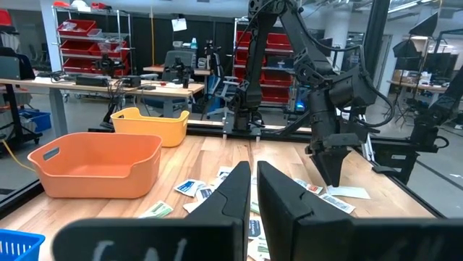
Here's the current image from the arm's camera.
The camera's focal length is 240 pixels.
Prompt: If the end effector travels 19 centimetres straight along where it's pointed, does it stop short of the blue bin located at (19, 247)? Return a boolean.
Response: false

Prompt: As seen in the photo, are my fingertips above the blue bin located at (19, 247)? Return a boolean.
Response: true

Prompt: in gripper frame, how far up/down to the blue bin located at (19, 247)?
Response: 15.0 centimetres down

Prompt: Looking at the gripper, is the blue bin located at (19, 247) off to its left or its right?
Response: left

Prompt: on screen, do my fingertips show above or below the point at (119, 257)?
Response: above

